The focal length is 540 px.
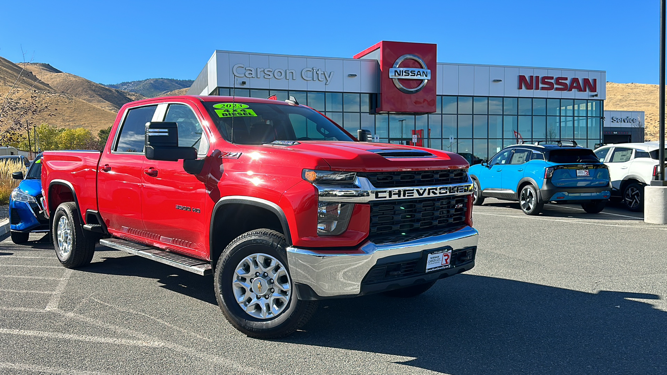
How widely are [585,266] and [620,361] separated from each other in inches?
133

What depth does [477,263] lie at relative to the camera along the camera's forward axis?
7035mm

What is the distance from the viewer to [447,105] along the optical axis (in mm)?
39844

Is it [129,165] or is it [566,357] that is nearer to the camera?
[566,357]

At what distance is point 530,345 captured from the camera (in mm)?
4066

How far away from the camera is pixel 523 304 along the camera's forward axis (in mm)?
5156

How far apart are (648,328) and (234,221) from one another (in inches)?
140

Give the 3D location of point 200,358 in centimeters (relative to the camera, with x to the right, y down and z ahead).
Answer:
(-95, 121, 381)

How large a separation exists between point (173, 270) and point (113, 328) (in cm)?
241

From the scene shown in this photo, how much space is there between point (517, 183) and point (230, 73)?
24.6m

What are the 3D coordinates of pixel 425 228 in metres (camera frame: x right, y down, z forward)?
(0.76, 0.33, 4.40)

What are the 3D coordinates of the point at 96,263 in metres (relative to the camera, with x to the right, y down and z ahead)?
(-3.22, 1.03, 7.30)

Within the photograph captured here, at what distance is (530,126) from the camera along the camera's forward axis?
42.1 m

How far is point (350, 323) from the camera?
4613mm

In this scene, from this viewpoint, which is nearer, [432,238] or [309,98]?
[432,238]

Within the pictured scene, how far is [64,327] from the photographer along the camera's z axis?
450cm

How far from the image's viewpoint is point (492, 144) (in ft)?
136

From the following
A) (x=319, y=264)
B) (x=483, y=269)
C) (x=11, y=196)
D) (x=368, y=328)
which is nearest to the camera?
(x=319, y=264)

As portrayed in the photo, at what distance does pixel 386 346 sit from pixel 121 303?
2740 mm

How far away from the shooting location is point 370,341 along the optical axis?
4.20 meters

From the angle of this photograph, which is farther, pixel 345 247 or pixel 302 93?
pixel 302 93

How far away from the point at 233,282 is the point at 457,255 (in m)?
1.84

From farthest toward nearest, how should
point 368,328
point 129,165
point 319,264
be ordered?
1. point 129,165
2. point 368,328
3. point 319,264
